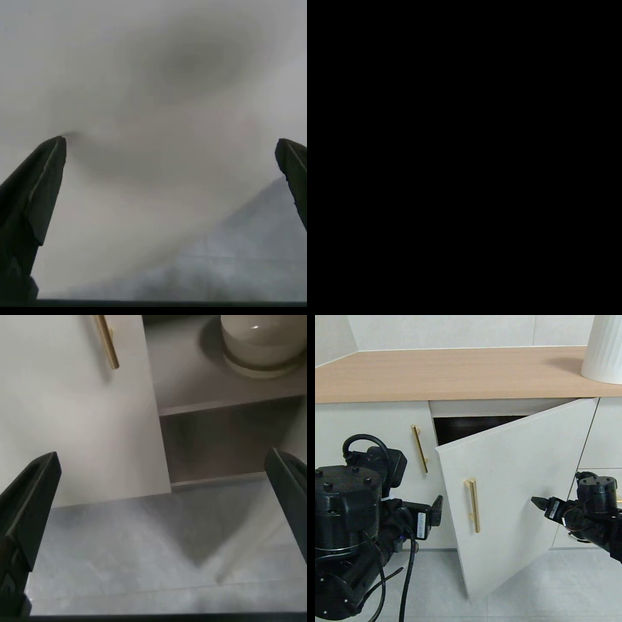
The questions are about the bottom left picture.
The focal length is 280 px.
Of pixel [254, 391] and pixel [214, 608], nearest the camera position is pixel [254, 391].
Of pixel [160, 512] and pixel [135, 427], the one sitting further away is pixel [160, 512].
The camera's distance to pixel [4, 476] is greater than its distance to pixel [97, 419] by 4.8 inches.
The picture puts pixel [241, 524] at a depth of 28.9 inches.
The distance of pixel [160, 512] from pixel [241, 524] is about 8.4 inches.
